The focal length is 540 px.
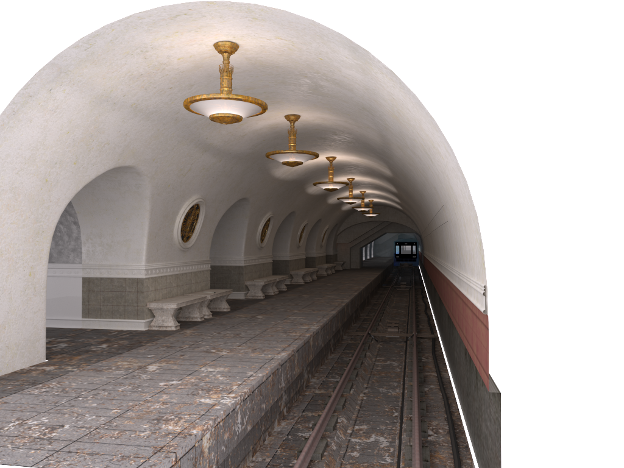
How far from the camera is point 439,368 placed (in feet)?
36.7

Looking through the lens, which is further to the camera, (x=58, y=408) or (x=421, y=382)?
(x=421, y=382)

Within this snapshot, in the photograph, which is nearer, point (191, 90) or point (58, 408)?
point (58, 408)

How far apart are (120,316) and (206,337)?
203cm

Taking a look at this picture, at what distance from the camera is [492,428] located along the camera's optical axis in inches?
207

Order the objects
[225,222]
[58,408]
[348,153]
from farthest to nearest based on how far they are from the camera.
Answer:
[225,222]
[348,153]
[58,408]

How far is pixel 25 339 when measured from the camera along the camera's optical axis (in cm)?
701

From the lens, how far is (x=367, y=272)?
30.8 m

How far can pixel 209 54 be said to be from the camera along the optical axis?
6.79 m

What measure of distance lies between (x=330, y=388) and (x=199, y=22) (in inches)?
263

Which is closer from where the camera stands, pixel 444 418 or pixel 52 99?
pixel 52 99

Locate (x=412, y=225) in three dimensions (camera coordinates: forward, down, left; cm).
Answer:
(3337, -51, -619)

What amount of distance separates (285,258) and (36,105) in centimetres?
1616

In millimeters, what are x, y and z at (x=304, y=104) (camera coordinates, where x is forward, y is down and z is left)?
(9230, -2212, 120)

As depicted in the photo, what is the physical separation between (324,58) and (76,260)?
6695 millimetres

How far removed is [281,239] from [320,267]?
20.6 feet

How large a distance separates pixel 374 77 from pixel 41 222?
473 cm

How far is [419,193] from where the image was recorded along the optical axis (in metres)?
12.6

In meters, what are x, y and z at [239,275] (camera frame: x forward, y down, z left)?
(16.01, 1.22, 2.14)

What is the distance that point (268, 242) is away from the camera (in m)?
18.6

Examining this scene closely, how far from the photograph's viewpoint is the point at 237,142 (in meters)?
10.9

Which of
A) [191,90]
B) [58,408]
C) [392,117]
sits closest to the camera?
[58,408]

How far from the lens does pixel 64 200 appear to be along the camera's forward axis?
24.6 feet
